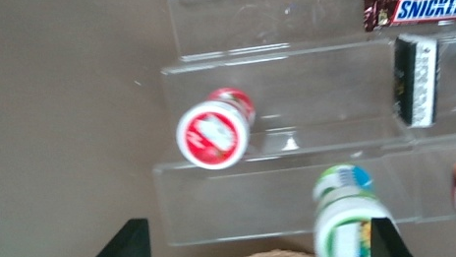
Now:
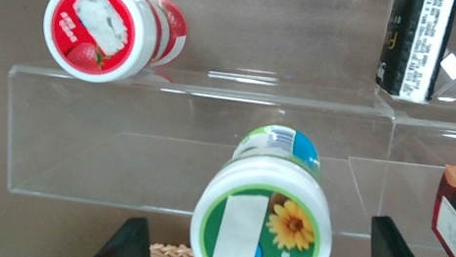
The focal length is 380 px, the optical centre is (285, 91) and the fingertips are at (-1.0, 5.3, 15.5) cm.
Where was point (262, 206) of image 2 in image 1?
[354, 229]
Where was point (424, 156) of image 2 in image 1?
[439, 157]
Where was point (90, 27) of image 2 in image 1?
[209, 136]
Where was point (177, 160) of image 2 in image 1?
[277, 201]
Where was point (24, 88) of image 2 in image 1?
[168, 180]
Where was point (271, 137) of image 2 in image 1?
[339, 176]
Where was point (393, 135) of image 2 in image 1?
[416, 151]
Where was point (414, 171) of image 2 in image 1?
[435, 169]
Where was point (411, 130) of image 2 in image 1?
[427, 145]
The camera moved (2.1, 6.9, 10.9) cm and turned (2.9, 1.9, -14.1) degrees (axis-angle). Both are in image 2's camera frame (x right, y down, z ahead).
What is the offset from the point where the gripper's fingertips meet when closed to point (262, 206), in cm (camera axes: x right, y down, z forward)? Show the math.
Same point in image 1: (354, 229)
Lens distortion: small
Corrected for the turn = (354, 229) rotated by (-2.9, -1.9, 14.1) degrees = (304, 262)
Disparity in y = 262 - 206 = 56 px
Pixels from centre = 262 - 91 = 171 px
Depth = (focal length * move down - pixels from centre * move ahead) / disparity = (380 * 6.9 - 171 * 10.9) / 56 = (2622 - 1863.9) / 56 = 758.1 / 56 = 13.5 cm
Right of the camera = (x - centre x) * depth / focal length = (262 - 285) * 13.5 / 380 = -0.8 cm
Down from the camera = (y - centre y) * depth / focal length = (206 - 91) * 13.5 / 380 = 4.1 cm
From the fingertips = (right, down, depth) - fingertips = (-0.8, 4.1, 13.5) - (-1.0, 5.3, 15.5) = (0.2, -1.2, -2.0) cm
Between the fingers? maybe
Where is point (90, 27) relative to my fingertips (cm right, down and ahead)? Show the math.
Same point in image 1: (209, 136)
Lens distortion: small
Corrected for the turn = (209, 136) rotated by (-2.9, -1.9, 14.1) degrees = (184, 134)
Disparity in y = 134 - 27 = 107 px
Pixels from centre = 134 - 91 = 43 px
Depth = (focal length * move down - pixels from centre * move ahead) / disparity = (380 * 6.9 - 43 * 10.9) / 107 = (2622 - 468.7) / 107 = 2153.3 / 107 = 20.1 cm
Right of the camera = (x - centre x) * depth / focal length = (90 - 285) * 20.1 / 380 = -10.3 cm
Down from the camera = (y - centre y) * depth / focal length = (27 - 91) * 20.1 / 380 = -3.4 cm
From the fingertips = (right, down, depth) - fingertips = (-10.3, -3.4, 20.1) - (-1.0, 5.3, 15.5) = (-9.3, -8.7, 4.6) cm
Between the fingers? no
